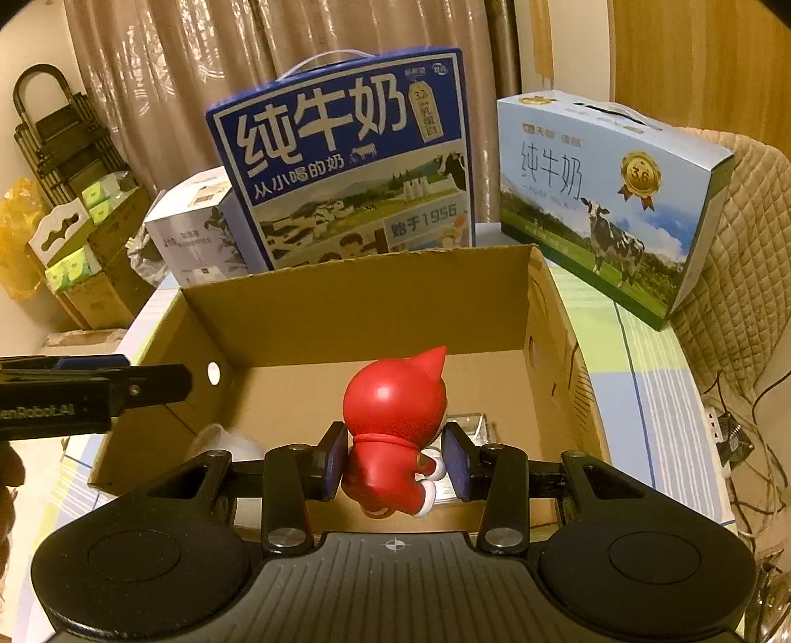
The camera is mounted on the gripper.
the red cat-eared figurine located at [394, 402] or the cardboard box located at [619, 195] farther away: the cardboard box
